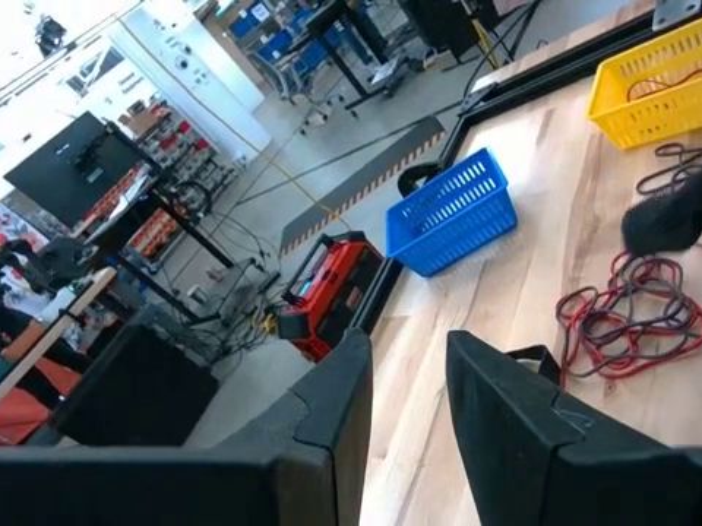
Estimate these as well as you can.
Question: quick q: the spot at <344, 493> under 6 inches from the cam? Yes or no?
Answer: yes

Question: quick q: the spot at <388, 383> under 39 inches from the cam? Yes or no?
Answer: yes

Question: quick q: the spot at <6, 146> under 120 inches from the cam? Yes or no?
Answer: no

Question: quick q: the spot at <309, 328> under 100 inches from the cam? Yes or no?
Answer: yes

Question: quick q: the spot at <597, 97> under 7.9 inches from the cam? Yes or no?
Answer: no

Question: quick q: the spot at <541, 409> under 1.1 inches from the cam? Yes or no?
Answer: no

